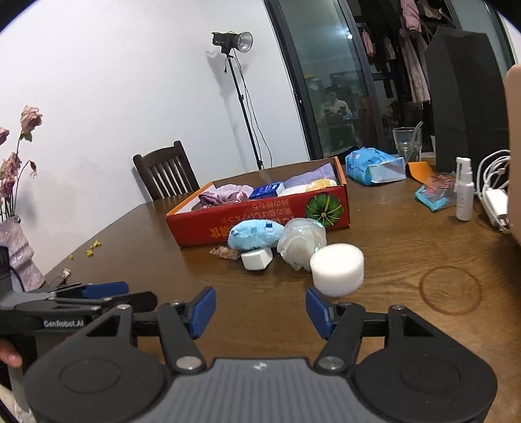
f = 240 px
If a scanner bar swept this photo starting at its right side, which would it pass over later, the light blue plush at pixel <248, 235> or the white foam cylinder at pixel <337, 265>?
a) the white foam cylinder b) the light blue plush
b) the light blue plush
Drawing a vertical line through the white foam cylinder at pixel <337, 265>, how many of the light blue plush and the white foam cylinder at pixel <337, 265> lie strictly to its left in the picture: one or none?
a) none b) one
b) one
